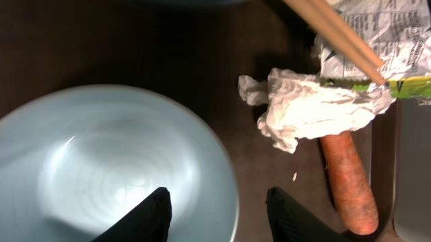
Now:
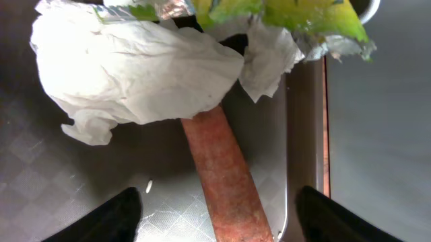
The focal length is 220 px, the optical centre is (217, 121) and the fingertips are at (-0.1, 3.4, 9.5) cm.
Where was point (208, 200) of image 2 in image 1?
[340, 183]
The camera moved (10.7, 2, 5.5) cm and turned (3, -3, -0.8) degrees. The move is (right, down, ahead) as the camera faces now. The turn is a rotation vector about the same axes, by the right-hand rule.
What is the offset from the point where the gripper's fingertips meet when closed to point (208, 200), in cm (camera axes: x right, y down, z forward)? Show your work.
In image 1: (340, 183)
Lens distortion: small
Corrected for the turn = (340, 183) rotated by (-3, 3, 0.8) degrees = (357, 200)
Shift in x = 357 - 208 = 149 px
Pixels from centre = 357 - 217 = 140 px
Depth = (focal length * move right - pixels from centre * move ahead) / shift = (220 * 10.7 - 140 * 5.5) / 149 = (2354 - 770) / 149 = 1584 / 149 = 10.6 cm
Right of the camera = (x - centre x) * depth / focal length = (208 - 217) * 10.6 / 220 = -0.4 cm
Down from the camera = (y - centre y) * depth / focal length = (200 - 121) * 10.6 / 220 = 3.8 cm
Offset = (right, down, depth) - fingertips = (-0.4, 3.8, 10.6) - (-0.1, 3.4, 9.5) = (-0.3, 0.4, 1.1) cm
Would closing now pinch that exact spot? maybe
